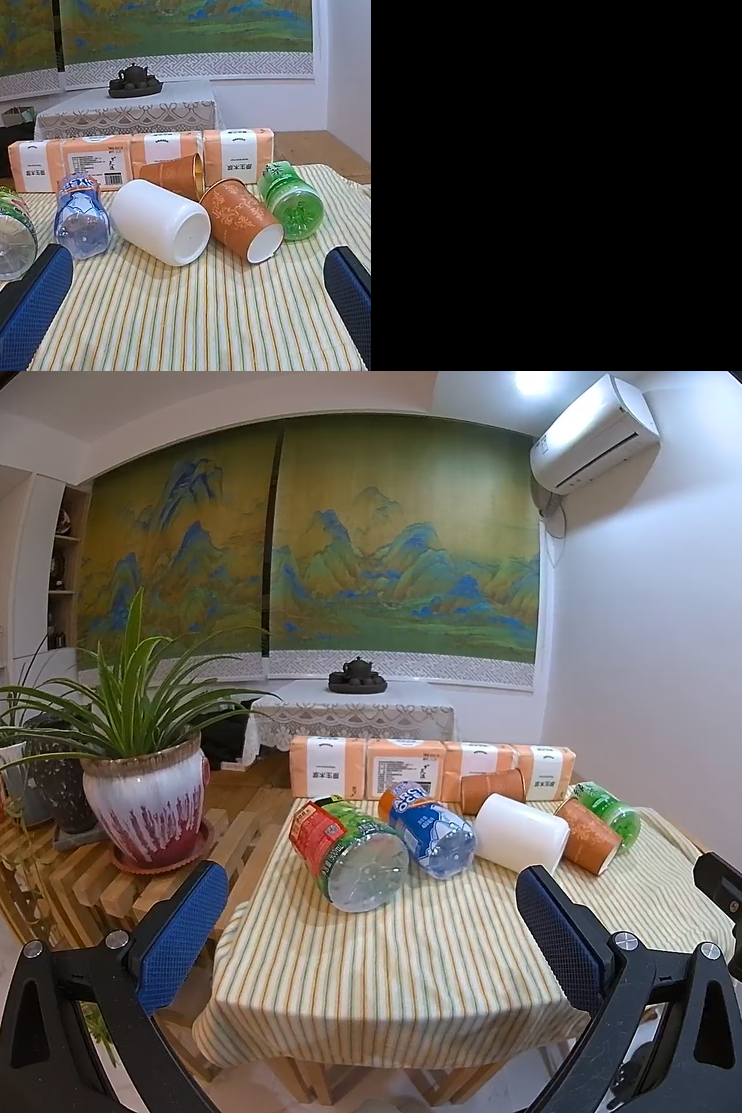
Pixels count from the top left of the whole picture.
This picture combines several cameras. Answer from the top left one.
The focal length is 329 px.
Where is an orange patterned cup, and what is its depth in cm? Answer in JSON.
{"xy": [240, 219], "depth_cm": 33.1}
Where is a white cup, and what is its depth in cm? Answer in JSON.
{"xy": [161, 222], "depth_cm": 31.5}
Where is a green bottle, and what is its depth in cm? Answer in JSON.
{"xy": [290, 201], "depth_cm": 35.5}
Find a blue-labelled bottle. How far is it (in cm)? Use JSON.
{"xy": [81, 217], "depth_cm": 33.2}
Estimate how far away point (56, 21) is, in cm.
167.8
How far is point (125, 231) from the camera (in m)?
0.35
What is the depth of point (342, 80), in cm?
160.7
